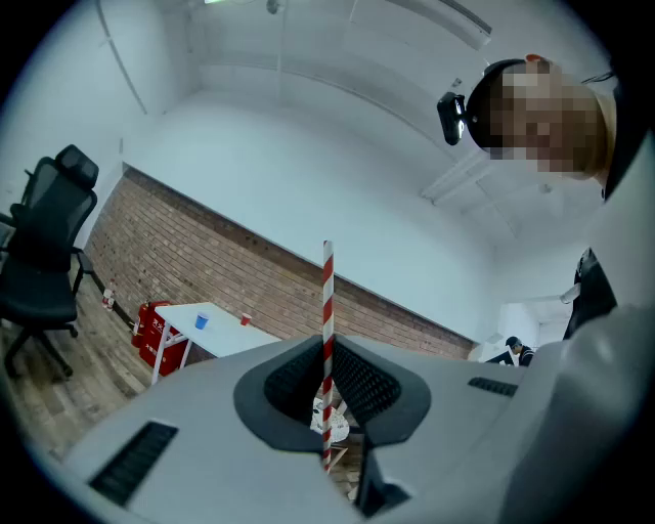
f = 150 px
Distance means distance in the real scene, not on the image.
Prompt: How far are the spot at (254, 136) and the spot at (298, 279) from each other?
Response: Close to 1.64 m.

Prompt: How far are the spot at (336, 138) and the spot at (256, 150) from each other?
Response: Close to 0.95 m.

Prompt: How far are the spot at (386, 195) and the spot at (249, 165) from each other?
Response: Close to 1.47 m.

Prompt: For this image, determine the depth of the spot at (298, 279).
Response: About 1.35 m.

Prompt: please estimate depth for the spot at (386, 195)
Response: The depth is 1.60 m.

Prompt: What distance separates the spot at (254, 136) from the camera?
Response: It's about 1.35 m away.

